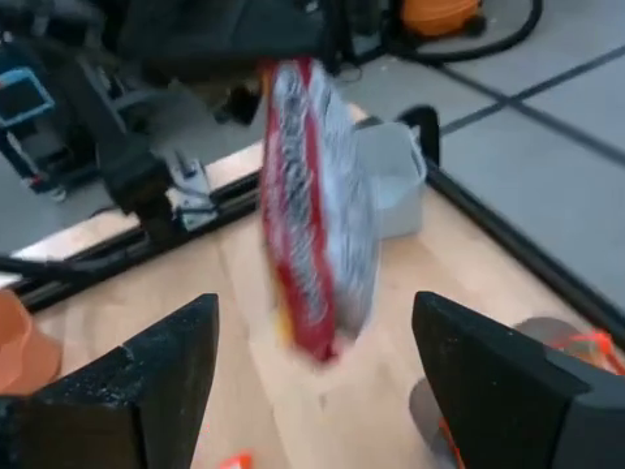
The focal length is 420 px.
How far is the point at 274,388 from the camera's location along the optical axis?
42.4cm

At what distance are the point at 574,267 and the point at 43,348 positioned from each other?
1519 millimetres

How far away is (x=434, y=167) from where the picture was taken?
579 millimetres

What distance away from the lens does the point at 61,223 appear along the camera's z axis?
2.293 metres

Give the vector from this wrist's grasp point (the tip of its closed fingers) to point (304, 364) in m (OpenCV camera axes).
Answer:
(-0.010, 0.115, 0.327)

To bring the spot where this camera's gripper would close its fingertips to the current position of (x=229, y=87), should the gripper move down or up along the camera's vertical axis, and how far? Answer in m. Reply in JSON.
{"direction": "up", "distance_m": 0.090}

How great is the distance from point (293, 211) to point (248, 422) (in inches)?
12.38

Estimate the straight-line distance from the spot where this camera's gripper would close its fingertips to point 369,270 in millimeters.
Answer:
67

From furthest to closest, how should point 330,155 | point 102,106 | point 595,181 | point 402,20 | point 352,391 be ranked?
point 402,20
point 595,181
point 102,106
point 352,391
point 330,155

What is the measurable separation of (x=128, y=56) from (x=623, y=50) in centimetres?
278.1

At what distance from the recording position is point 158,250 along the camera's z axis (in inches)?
23.95

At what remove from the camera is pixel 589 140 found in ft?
6.082

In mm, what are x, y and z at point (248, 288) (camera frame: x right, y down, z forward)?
(-83, 69, 528)

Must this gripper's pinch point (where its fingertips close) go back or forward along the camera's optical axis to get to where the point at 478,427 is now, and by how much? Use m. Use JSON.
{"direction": "back", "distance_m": 0.029}

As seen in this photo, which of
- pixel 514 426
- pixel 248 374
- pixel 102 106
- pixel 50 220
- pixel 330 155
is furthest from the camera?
pixel 50 220

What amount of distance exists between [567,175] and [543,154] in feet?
0.518

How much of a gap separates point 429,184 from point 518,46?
2439 mm

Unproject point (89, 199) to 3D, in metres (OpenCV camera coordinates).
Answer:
(-1.348, -0.208, 2.412)

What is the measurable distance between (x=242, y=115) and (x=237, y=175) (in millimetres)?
442

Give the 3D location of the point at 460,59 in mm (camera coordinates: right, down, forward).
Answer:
(870, -1043, 2593)

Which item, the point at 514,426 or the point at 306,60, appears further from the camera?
the point at 306,60

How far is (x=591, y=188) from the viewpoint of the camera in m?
1.663

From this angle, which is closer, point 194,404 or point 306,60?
point 194,404

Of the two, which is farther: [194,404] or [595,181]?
[595,181]

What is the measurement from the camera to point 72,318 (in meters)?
0.561

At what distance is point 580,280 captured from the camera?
419mm

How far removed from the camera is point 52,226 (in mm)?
2306
